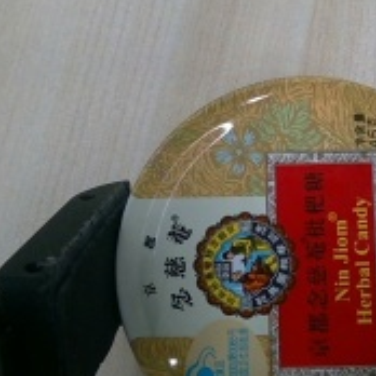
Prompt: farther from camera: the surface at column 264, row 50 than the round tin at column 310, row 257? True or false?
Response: True

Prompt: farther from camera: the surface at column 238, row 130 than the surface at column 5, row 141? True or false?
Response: False

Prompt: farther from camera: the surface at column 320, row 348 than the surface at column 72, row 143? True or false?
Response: False

